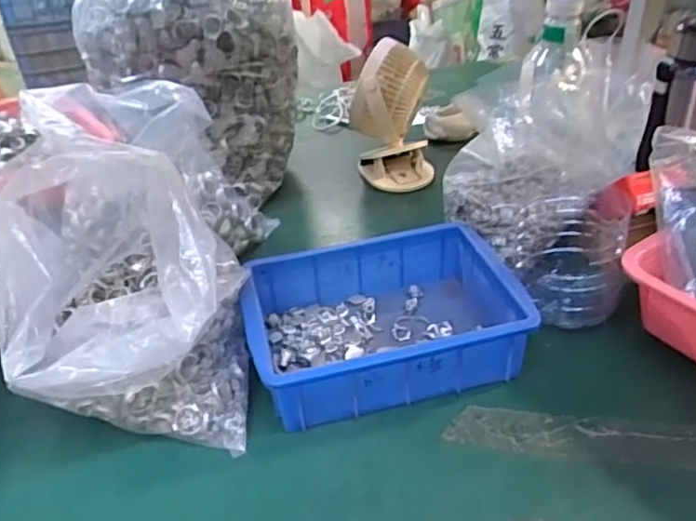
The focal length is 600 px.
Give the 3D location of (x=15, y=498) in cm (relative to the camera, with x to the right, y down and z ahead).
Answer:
(-26.6, 19.0, 47.7)

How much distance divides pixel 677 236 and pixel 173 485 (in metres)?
0.48

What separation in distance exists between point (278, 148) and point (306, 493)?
0.52m

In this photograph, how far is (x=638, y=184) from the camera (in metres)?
0.59

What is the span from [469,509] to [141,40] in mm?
637

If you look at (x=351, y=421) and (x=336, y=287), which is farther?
(x=336, y=287)

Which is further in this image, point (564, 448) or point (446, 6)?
point (446, 6)

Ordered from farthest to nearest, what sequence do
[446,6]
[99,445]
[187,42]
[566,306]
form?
1. [446,6]
2. [187,42]
3. [566,306]
4. [99,445]

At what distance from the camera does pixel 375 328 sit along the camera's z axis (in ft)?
1.97

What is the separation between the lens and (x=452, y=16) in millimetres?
2156

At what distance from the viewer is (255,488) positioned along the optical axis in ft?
1.52

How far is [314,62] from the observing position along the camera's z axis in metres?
2.39

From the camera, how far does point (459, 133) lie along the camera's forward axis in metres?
0.92

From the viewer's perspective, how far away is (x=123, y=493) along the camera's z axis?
0.47m

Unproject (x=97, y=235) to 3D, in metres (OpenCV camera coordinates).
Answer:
(-0.272, -0.027, 0.652)

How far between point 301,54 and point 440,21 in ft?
1.83

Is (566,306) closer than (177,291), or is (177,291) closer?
(177,291)

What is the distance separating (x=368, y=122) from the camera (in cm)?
80.4

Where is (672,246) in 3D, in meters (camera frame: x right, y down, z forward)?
(0.292, -0.013, 0.541)

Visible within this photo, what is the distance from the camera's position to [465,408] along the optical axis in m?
0.52

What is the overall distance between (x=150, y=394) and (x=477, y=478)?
0.903 feet

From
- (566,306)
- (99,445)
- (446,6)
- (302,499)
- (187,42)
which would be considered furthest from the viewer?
(446,6)

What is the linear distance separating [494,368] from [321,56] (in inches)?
81.45
